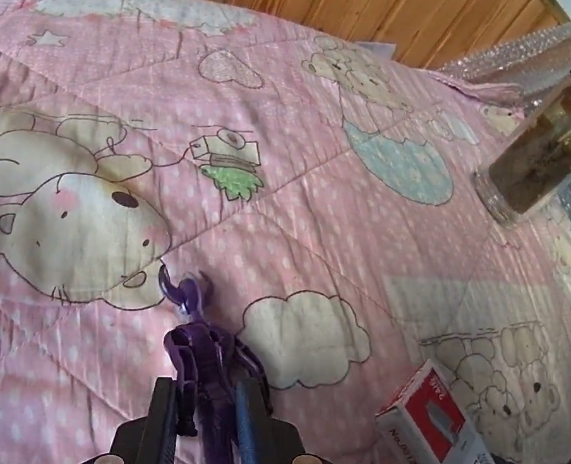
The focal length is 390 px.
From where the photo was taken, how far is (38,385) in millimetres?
101

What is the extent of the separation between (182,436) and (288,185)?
0.450 ft

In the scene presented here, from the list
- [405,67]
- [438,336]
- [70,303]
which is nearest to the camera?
[70,303]

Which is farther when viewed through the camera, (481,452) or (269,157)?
(269,157)

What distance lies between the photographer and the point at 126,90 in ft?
0.640

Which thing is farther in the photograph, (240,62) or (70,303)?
(240,62)

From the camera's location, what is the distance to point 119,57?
0.693 feet

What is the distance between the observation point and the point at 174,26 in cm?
25.7

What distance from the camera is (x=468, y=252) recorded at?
0.853 ft

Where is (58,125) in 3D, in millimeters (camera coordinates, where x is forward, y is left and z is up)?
(163, 107, 56)

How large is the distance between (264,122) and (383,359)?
5.80 inches

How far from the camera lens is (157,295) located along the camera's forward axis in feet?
0.461

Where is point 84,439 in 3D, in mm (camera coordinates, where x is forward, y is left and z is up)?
(99, 62, -66)

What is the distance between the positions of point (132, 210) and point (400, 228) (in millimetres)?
156

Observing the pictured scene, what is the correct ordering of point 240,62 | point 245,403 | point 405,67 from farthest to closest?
point 405,67 > point 240,62 > point 245,403

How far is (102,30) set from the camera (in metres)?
0.222

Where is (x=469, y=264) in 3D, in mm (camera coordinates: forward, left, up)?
(253, -131, -18)

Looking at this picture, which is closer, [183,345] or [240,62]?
[183,345]

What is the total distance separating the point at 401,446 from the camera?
14.2cm

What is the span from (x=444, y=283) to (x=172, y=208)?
0.166 metres

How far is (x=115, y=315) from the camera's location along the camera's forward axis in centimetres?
12.9

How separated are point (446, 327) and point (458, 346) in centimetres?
1.3

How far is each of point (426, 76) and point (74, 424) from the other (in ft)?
1.625
